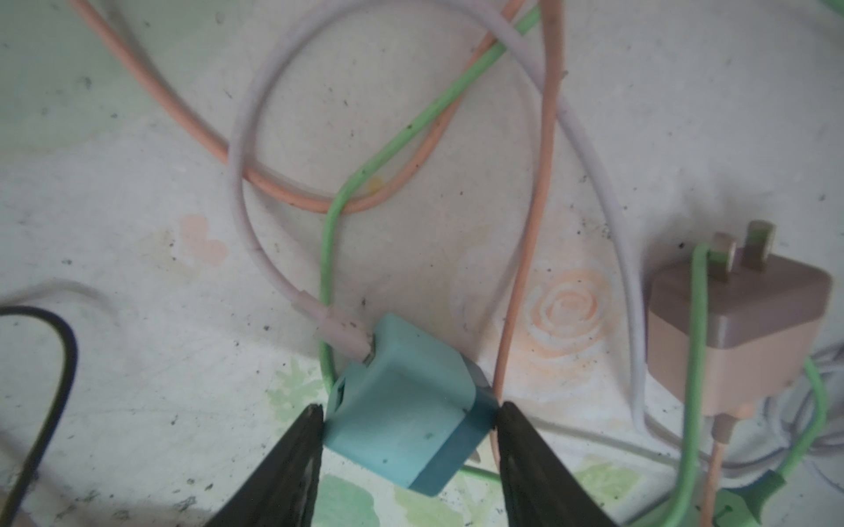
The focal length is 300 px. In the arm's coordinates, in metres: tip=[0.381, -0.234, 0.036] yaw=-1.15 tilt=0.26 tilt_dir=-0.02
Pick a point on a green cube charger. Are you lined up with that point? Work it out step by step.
Green cube charger: at (411, 412)
Spot straight below the gripper: (409, 424)
Error right in the image ≈ 0.000 m
Error up in the image ≈ 0.010 m
Image right, in the arm's axes = (cos(yaw), sin(yaw)) = (cos(-1.15), sin(-1.15)) = (0.408, -0.913)
Image up, in the arm's axes = (-sin(yaw), cos(yaw)) = (0.913, 0.408)
Move = error right * image right + error up * image up = 0.000 * (0.408, -0.913) + 0.010 * (0.913, 0.408) = (0.009, 0.004) m
Goal = tip + move = (0.381, -0.234) + (0.009, 0.004) = (0.390, -0.230) m
Distance to move = sqrt(0.009^2 + 0.004^2) = 0.010 m
Lined up (within 0.02 m)? 0.010 < 0.02, so yes
